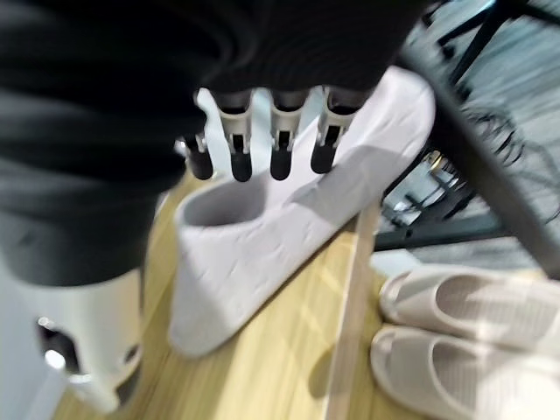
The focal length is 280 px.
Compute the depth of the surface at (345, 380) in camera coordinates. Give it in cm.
Approximately 14.0 centimetres.
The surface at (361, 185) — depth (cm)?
The depth is 16.2 centimetres.
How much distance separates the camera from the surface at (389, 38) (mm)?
Around 64 millimetres.
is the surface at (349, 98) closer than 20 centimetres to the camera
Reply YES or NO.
YES.
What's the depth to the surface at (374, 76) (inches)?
Around 2.9 inches.
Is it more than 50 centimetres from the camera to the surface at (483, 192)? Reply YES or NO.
NO.
